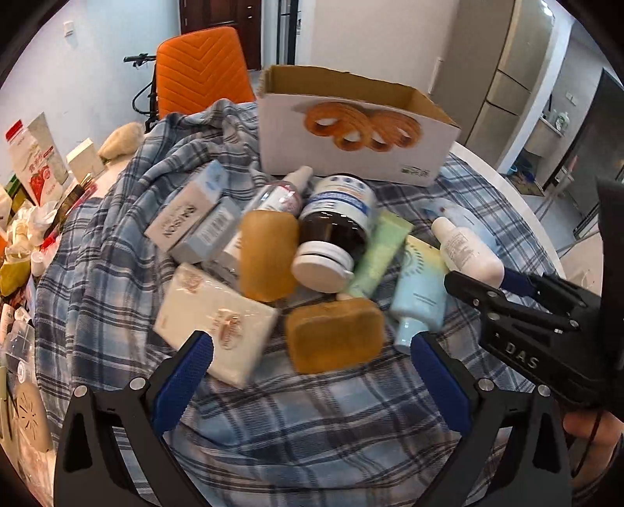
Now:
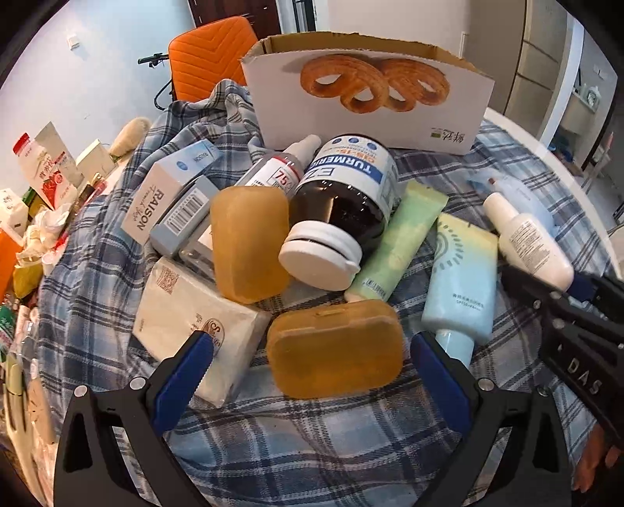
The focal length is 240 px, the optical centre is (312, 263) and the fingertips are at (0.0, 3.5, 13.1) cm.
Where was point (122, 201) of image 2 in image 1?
[127, 206]
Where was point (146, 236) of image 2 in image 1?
[171, 244]
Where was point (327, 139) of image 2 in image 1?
[321, 174]
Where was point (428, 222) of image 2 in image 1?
[398, 244]
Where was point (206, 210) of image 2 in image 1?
[230, 225]
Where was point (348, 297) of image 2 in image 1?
[340, 297]
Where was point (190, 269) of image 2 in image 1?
[209, 274]
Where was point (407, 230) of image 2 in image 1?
[382, 249]
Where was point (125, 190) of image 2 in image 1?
[129, 196]
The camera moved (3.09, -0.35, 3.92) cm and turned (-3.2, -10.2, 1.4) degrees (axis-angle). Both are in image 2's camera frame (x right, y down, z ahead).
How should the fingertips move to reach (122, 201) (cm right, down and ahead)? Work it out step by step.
Match in image 1: (127, 206)
Lens distortion: too large to triangulate
Depth by eye ≈ 17.8 cm
Right of the camera ≈ -18.9 cm
Down from the camera ≈ -6.2 cm
Offset = (right, down, depth) - fingertips = (-18.9, -6.2, 17.8) - (0.0, 3.5, 13.1) = (-18.9, -9.7, 4.7) cm
If I closed now, would that point be between the fingertips? no
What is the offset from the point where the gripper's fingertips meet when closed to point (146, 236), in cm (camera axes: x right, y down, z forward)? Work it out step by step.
Match in image 1: (171, 244)
Lens distortion: too large to triangulate
Depth by eye ≈ 12.3 cm
Right of the camera ≈ -10.3 cm
Down from the camera ≈ -1.7 cm
Offset = (right, down, depth) - fingertips = (-10.3, -1.7, 12.3) - (0.0, 3.5, 13.1) = (-10.3, -5.2, -0.8) cm
If I closed now, would that point be between the fingertips? no
